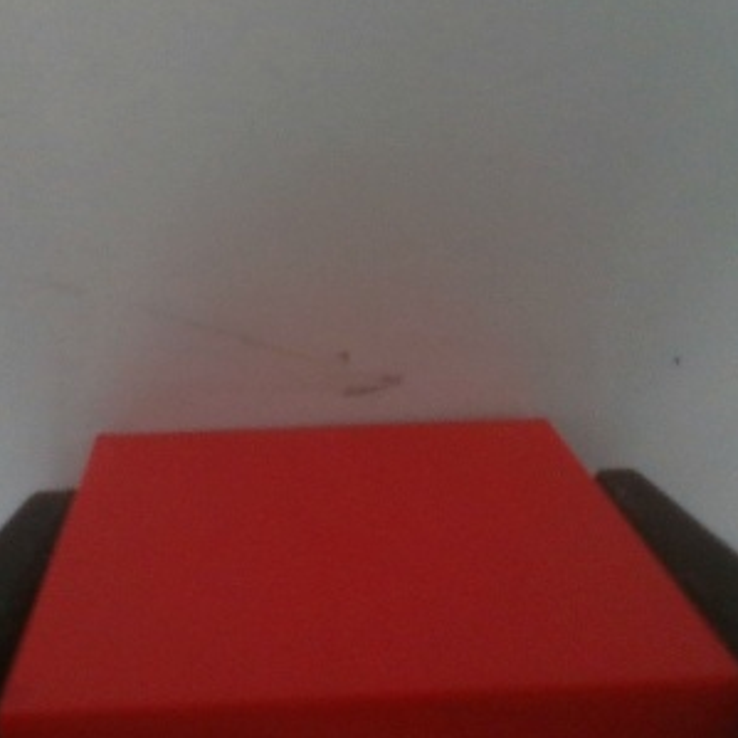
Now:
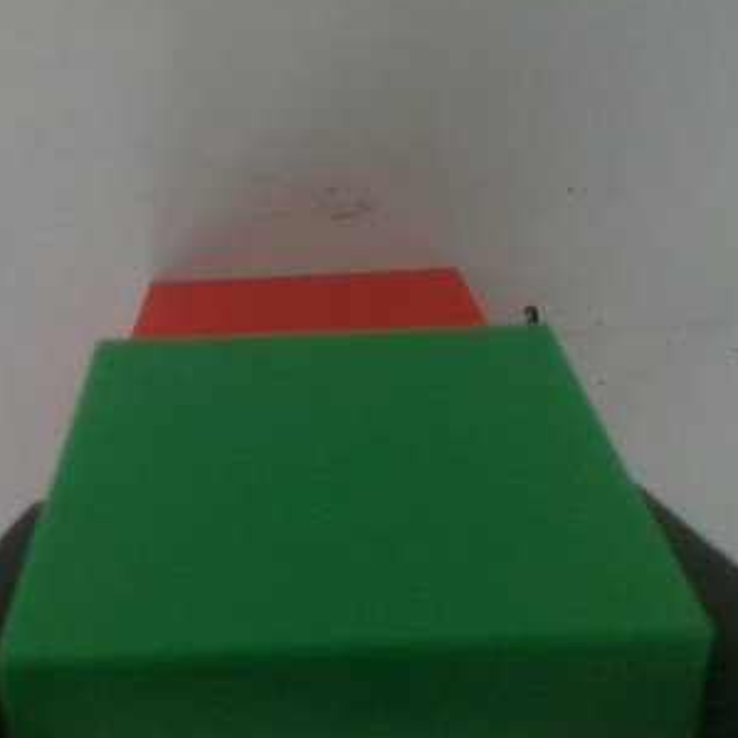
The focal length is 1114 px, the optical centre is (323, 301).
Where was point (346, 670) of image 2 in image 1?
moved
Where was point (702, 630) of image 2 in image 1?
on the gripper
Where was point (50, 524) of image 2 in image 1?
on the gripper
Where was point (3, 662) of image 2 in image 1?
on the gripper
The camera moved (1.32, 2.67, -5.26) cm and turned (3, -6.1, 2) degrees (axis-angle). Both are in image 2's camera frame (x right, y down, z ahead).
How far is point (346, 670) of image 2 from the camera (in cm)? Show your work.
Match in image 1: it moved, so can't triangulate
Depth ≈ 8.3 cm
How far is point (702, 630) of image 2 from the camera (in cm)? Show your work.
Match in image 1: it moves with the camera, so can't triangulate
Depth ≈ 8.6 cm
